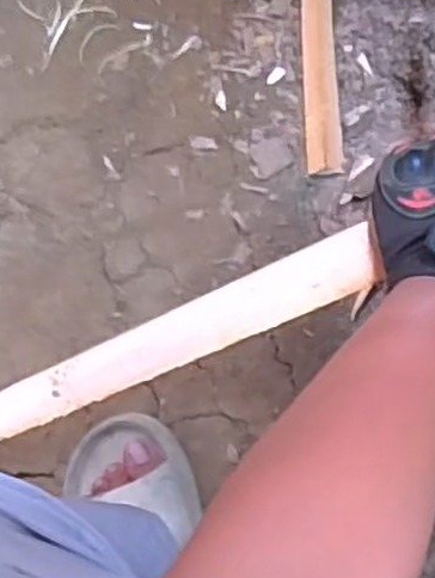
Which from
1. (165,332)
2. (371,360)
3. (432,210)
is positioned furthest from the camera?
(165,332)

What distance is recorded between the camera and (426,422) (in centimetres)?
36.2

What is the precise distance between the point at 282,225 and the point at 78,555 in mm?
493

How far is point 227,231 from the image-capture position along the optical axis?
2.514ft

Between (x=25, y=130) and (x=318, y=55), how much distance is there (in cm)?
29.4

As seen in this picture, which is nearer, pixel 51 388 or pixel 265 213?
pixel 51 388

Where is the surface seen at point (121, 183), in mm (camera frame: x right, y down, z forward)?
(-91, -101, 790)

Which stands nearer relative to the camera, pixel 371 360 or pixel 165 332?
pixel 371 360

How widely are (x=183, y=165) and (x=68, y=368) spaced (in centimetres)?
29.8

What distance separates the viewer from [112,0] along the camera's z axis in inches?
32.32

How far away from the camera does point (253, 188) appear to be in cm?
76.6

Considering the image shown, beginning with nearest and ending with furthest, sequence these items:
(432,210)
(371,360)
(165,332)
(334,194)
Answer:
(371,360)
(432,210)
(165,332)
(334,194)

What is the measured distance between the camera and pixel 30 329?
0.77m

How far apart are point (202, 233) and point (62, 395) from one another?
0.889 ft

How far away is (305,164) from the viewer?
760mm

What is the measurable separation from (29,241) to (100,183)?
0.09 m

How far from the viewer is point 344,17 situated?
778 millimetres

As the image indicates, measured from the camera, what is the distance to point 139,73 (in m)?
0.81

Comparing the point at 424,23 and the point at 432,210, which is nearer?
the point at 432,210

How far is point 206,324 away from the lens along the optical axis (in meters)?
0.53

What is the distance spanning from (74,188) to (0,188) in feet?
0.24

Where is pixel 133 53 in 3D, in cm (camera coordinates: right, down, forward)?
(-8.1, -22.9, 81.0)

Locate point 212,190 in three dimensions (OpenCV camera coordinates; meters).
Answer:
(-0.004, -0.093, 0.773)
